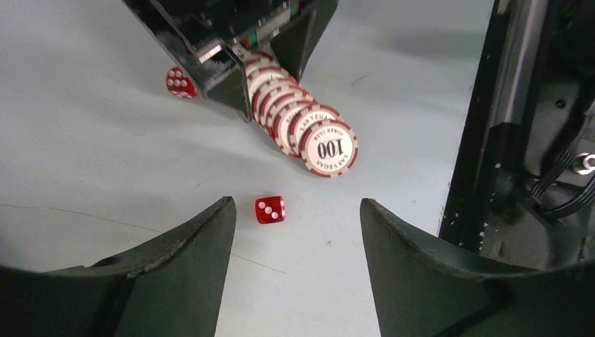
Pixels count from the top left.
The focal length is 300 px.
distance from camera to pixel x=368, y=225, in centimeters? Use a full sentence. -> Pixel x=368, y=225 appears at a camera distance of 13.0 cm.
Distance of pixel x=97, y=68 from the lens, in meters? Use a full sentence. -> Relative to the camera, pixel x=97, y=68 sits at a depth of 0.236 m.
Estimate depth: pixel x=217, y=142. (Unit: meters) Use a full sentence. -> In this image, the depth of pixel x=217, y=142 is roughly 0.223 m.
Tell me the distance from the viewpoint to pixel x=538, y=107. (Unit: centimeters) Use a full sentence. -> Measured from the camera, pixel x=538, y=107 is 19.9 cm away.
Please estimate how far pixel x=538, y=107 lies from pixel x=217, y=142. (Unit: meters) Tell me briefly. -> Straight-line distance, pixel x=538, y=107 to pixel x=217, y=142: 0.222 m.
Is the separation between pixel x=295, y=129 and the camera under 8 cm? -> Nope
